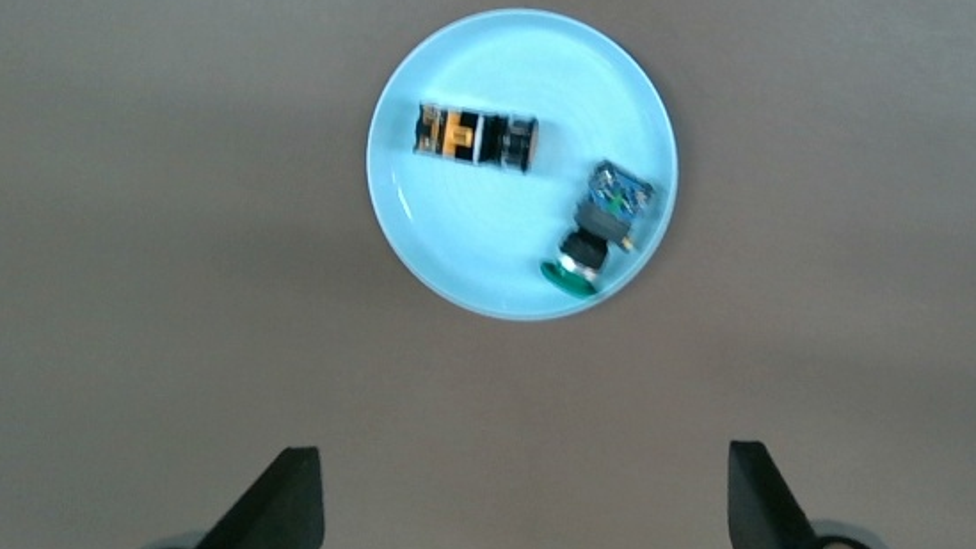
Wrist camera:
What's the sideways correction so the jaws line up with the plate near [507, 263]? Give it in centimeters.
3.2 cm left
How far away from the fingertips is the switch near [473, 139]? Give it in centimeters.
25.0 cm
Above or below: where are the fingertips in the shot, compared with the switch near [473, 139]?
below
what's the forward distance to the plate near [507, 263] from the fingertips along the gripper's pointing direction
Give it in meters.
0.274 m
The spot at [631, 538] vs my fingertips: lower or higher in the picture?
lower
